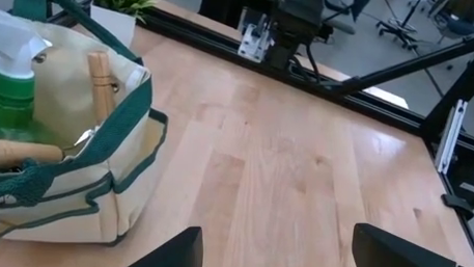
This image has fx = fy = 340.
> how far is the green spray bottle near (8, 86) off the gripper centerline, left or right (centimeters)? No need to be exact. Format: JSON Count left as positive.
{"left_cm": 19}
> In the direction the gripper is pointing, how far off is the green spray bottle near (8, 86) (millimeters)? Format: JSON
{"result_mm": 162}
